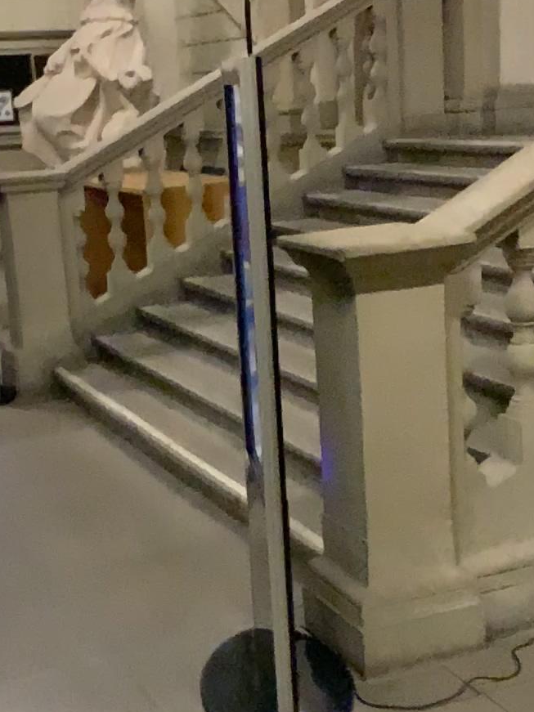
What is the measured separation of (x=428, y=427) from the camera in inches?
152

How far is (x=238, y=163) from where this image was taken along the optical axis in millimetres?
3866

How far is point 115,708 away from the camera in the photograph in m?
3.75

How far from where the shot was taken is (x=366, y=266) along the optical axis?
3790 millimetres

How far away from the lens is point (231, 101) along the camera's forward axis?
12.5 ft

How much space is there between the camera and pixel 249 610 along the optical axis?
14.1 feet

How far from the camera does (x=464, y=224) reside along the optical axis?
3.84m

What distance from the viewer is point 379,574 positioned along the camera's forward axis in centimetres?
389
